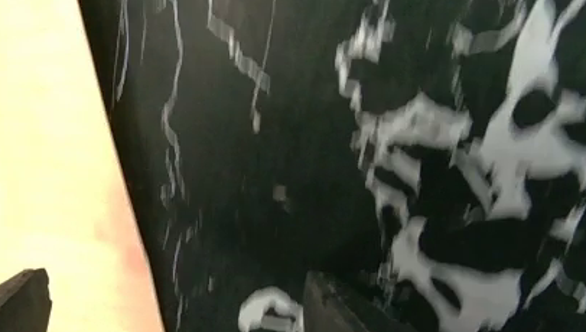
A string stretched from the point at (x=94, y=123) to the point at (x=393, y=250) would measure 9 cm.
The Euclidean distance from the point at (x=20, y=6) to the point at (x=452, y=238) measures 13 cm.
Straight-line distance, the point at (x=248, y=176) to the point at (x=570, y=237): 7 cm.
